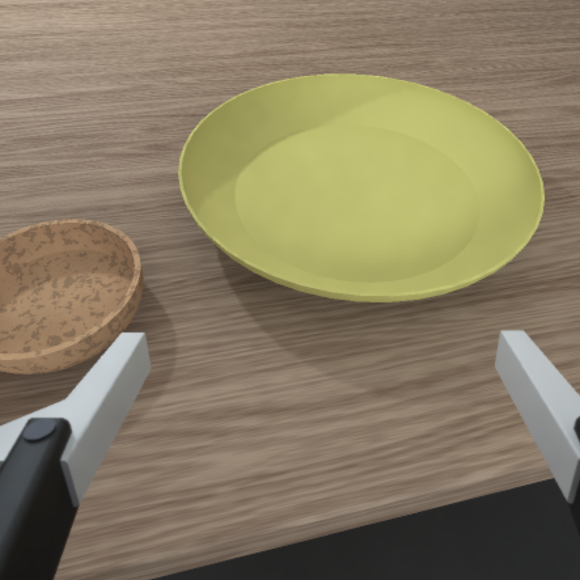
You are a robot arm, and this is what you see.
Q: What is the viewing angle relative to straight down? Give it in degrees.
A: about 39 deg
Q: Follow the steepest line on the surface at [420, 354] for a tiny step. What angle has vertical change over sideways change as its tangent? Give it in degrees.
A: about 0 deg
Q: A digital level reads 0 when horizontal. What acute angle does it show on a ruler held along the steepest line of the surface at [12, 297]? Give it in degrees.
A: about 0 deg
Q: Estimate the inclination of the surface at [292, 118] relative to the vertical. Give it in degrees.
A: about 60 deg
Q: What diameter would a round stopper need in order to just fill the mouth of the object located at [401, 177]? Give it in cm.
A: about 23.2 cm
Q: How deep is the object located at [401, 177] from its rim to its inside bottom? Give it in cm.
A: about 2.8 cm
